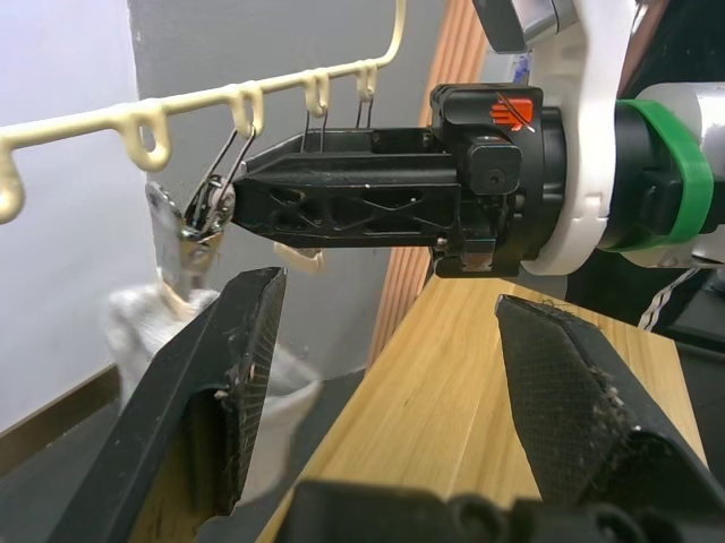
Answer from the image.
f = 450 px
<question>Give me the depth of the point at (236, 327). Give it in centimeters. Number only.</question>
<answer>7.3</answer>
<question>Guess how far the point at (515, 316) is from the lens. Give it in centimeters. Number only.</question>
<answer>10.0</answer>
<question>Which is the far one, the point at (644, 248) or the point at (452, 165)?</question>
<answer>point at (644, 248)</answer>
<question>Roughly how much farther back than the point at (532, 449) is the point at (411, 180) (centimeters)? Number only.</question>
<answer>3.9</answer>
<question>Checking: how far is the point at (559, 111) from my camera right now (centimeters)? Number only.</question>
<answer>12.9</answer>
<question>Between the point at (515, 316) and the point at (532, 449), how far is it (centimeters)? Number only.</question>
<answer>2.8</answer>
